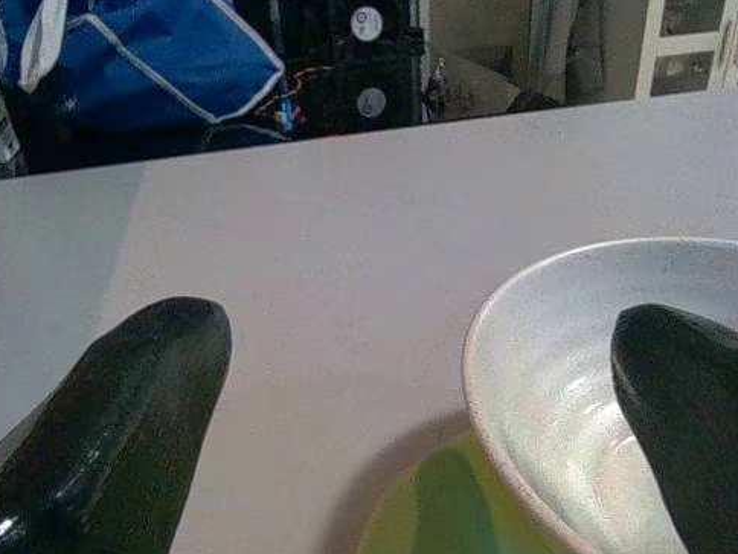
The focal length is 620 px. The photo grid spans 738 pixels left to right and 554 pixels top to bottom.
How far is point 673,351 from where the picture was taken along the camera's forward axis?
85 millimetres

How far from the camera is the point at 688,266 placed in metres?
0.236

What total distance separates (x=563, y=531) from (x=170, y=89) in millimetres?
700

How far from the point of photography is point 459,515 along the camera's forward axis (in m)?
0.212

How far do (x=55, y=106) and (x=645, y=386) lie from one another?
752 mm

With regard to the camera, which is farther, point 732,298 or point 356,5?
point 356,5

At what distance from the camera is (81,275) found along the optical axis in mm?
417

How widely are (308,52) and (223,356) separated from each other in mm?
967

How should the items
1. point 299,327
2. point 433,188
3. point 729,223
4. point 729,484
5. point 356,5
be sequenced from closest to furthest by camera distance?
1. point 729,484
2. point 299,327
3. point 729,223
4. point 433,188
5. point 356,5

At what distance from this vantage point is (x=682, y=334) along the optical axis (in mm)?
85

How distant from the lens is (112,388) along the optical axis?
7.0cm

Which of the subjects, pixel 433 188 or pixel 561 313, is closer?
pixel 561 313

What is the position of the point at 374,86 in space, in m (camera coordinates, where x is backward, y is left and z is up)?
(-0.978, -0.009, 0.301)

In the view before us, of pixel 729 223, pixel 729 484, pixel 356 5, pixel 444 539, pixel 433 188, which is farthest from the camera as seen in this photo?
pixel 356 5

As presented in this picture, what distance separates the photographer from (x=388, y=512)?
0.216 metres

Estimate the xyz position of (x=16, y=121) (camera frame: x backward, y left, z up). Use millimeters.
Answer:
(-709, 403, 178)

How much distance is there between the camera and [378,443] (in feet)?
0.864

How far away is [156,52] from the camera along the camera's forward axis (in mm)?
711

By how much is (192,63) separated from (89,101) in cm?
12.4

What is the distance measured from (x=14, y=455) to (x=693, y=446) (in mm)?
79

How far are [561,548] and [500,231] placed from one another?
30.6 cm

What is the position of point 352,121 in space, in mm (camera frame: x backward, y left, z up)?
(-1000, 26, 251)

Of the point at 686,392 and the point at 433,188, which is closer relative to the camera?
the point at 686,392
